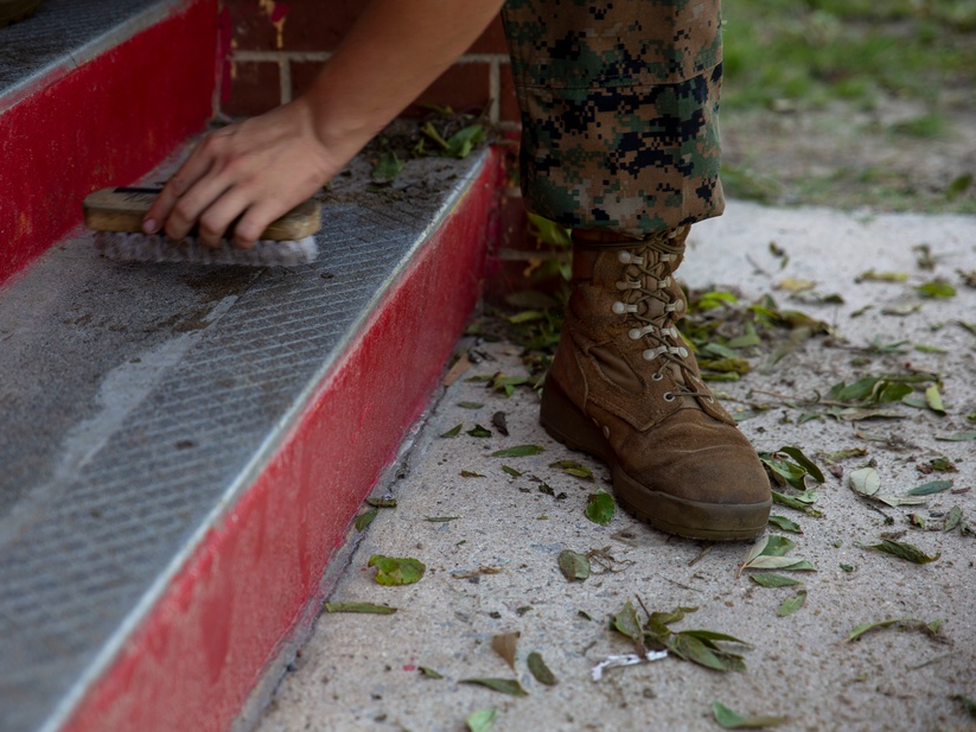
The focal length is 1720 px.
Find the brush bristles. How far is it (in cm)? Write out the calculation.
Position in the image: (202, 250)
Edges: (95, 246), (316, 255)
Apparent span = √((316 − 95)² + (255 − 246)²) = 221 px
Real span ≈ 17.6 cm
Distance = focal length × real span / apparent span = 1720 × 17.6 / 221 = 137.0 cm
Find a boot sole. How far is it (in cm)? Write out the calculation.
Position in the image: (639, 494)
Edges: (540, 411), (751, 539)
Apparent span = √((751 − 540)² + (539 − 411)²) = 247 px
Real span ≈ 20.3 cm
Distance = focal length × real span / apparent span = 1720 × 20.3 / 247 = 141.4 cm
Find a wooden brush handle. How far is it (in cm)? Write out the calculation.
Position in the image: (140, 199)
Edges: (83, 207), (320, 223)
Apparent span = √((320 − 83)² + (223 − 207)²) = 238 px
Real span ≈ 18.7 cm
Distance = focal length × real span / apparent span = 1720 × 18.7 / 238 = 135.1 cm
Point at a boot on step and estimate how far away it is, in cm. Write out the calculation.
Position in the image: (649, 395)
Edges: (578, 231), (710, 538)
Apparent span = √((710 − 578)² + (538 − 231)²) = 334 px
Real span ≈ 28.6 cm
Distance = focal length × real span / apparent span = 1720 × 28.6 / 334 = 147.3 cm
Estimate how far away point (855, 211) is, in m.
2.05
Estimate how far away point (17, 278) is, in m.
1.40
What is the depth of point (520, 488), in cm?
146.8
